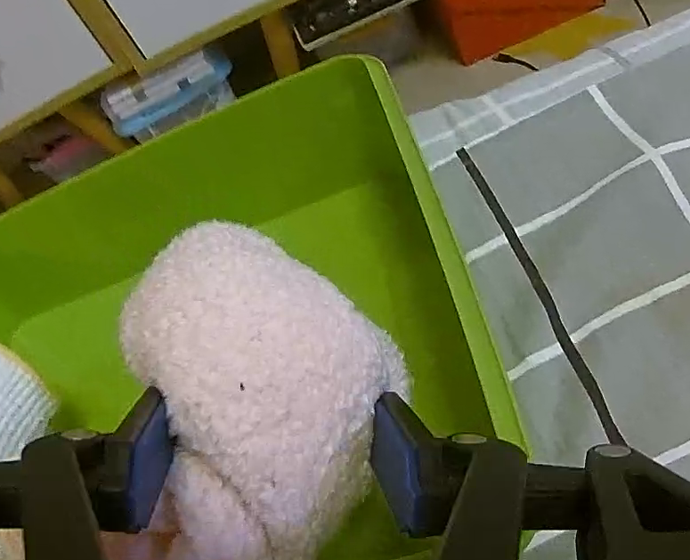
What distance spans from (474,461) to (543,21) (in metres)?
0.840

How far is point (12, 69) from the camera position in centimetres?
71.0

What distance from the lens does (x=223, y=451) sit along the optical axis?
0.391 feet

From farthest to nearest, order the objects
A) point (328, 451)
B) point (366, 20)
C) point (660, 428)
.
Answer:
point (366, 20) → point (660, 428) → point (328, 451)

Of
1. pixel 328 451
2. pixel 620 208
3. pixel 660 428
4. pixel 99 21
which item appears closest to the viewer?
pixel 328 451

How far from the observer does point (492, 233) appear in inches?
10.51

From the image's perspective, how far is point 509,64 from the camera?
2.648 ft

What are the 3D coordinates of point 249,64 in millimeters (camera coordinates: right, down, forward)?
(-124, -290, 855)

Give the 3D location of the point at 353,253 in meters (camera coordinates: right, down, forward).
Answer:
(0.004, -0.012, 0.289)

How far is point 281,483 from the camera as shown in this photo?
0.120m

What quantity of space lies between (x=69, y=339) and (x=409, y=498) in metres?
0.266

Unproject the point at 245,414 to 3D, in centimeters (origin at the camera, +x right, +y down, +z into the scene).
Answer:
(-1.8, 2.5, 12.1)

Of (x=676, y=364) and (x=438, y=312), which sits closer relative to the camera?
(x=676, y=364)

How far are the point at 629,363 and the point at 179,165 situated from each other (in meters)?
0.206

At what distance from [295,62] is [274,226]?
57.3cm

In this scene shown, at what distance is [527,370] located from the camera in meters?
0.227

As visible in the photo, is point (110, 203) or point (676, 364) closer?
point (676, 364)

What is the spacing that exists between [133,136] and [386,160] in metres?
0.673

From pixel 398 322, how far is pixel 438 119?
116 millimetres

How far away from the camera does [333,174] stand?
0.305 meters

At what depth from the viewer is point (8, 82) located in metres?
0.720

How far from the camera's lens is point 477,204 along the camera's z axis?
0.916 feet

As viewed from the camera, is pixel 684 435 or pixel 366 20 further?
pixel 366 20
